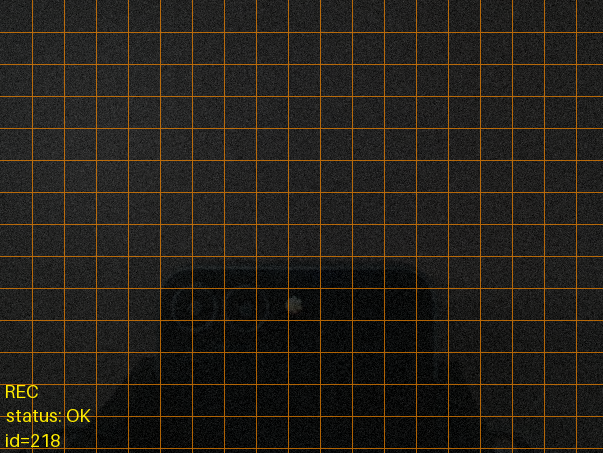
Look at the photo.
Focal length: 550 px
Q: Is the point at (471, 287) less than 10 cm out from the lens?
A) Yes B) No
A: B) No
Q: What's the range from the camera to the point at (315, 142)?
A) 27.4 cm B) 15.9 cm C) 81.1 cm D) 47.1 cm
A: B) 15.9 cm
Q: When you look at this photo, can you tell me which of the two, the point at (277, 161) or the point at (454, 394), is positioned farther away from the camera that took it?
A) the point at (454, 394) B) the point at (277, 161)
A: B) the point at (277, 161)
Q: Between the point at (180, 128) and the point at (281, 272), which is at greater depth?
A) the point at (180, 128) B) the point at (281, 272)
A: A) the point at (180, 128)
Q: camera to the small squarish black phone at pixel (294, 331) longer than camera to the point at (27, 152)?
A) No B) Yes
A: A) No
